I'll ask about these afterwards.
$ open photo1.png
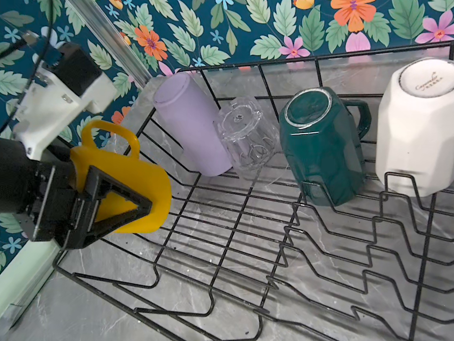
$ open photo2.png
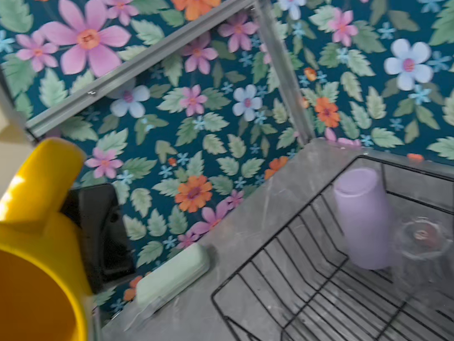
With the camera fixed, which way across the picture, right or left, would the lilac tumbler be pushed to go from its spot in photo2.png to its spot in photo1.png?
left

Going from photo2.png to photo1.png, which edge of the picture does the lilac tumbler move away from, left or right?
right

